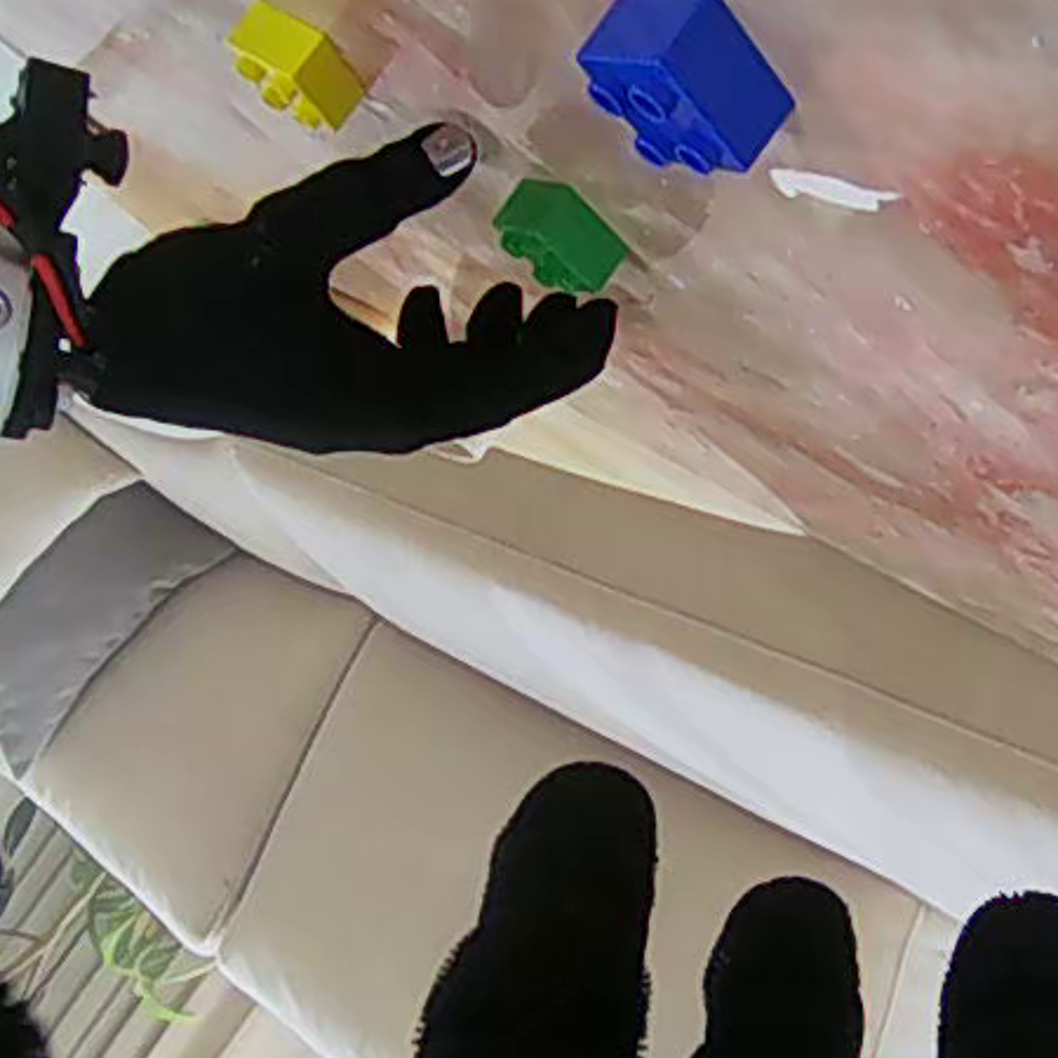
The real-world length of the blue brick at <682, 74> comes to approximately 4.2cm.
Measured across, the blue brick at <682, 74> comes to 3.0cm.
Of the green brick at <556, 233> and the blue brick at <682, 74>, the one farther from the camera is the green brick.
